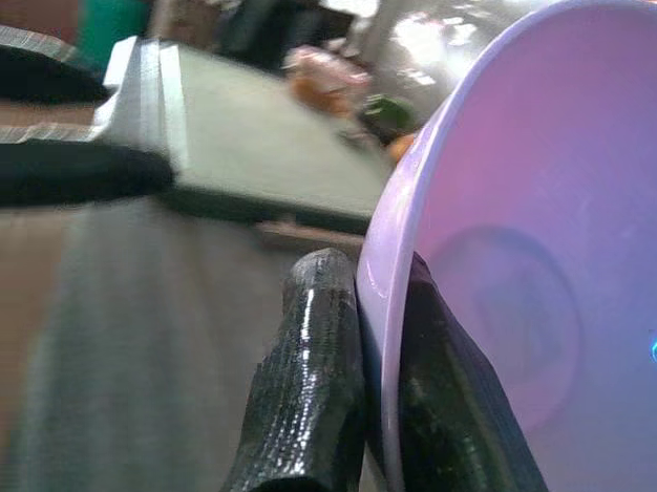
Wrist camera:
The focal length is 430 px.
1. which of the point at [150, 246] and the point at [100, 389] does the camera see from farther away
Answer in a sentence.
Measured from the camera, the farther of the point at [150, 246] and the point at [100, 389] is the point at [150, 246].
2. which of the point at [127, 56] and the point at [178, 108] does the camera see from farther away
Answer in a sentence.
Measured from the camera, the farther of the point at [127, 56] and the point at [178, 108] is the point at [127, 56].
3. which of the point at [36, 332] and the point at [149, 113] does the camera see from farther away
Answer in a sentence.
Measured from the camera, the farther of the point at [36, 332] and the point at [149, 113] is the point at [149, 113].
4. Camera distance of the point at [377, 299]? Answer in a sentence.
The point at [377, 299] has a depth from the camera of 2.6 inches.
5. The point at [36, 332] from the point at [149, 113], distance? Reply in plain English.
Straight-line distance, the point at [36, 332] to the point at [149, 113]: 10.3 inches.
